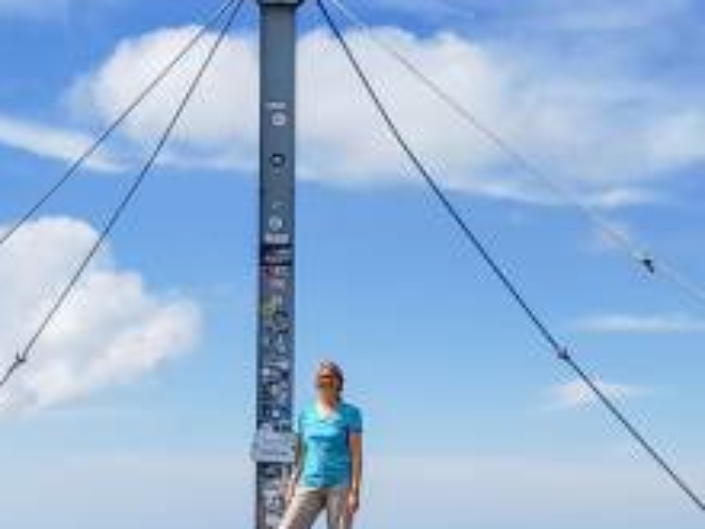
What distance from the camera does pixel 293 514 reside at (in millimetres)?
18907

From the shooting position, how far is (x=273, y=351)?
20.0 meters

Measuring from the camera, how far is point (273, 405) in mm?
19925

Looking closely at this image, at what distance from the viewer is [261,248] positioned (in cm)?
2024

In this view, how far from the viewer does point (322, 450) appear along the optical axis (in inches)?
745

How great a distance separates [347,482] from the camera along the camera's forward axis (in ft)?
62.4
